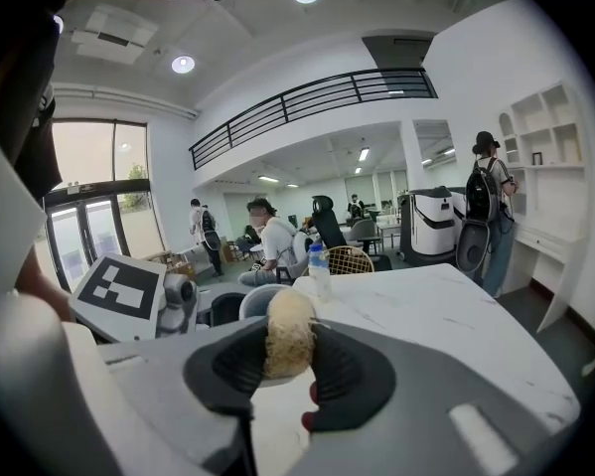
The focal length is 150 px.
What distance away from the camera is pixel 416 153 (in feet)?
6.57

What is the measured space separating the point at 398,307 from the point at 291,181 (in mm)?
5328

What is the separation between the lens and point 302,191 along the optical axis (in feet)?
18.71

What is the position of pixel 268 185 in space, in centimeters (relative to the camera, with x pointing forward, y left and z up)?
(597.4, 118.1, 218.5)

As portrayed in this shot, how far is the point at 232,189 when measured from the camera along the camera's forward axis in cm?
512.4

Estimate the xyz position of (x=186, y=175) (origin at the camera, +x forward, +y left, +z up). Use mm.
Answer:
(3451, 3088, 1781)

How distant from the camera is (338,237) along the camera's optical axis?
1387 mm

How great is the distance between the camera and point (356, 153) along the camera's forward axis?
4.04 m

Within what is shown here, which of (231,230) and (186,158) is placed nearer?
(186,158)

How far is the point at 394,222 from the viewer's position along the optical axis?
2530 mm

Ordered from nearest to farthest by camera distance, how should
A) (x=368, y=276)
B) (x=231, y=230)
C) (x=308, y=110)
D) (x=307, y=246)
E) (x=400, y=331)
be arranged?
(x=400, y=331) < (x=368, y=276) < (x=307, y=246) < (x=308, y=110) < (x=231, y=230)

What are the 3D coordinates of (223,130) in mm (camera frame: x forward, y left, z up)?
(3128, 1839, 2744)

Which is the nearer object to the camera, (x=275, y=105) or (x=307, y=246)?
(x=307, y=246)

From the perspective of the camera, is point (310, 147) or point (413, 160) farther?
point (310, 147)

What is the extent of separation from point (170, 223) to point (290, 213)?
419.7 cm

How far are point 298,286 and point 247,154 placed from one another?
3257 mm

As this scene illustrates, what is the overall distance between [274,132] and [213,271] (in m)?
3.50

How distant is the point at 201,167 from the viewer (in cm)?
343.2

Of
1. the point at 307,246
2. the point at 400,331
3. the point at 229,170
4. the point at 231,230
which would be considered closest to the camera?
the point at 400,331

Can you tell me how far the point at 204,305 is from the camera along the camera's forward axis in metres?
0.13

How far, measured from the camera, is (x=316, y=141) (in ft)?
10.03

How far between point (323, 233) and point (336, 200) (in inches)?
182.17

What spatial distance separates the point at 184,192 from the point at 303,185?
404.5cm
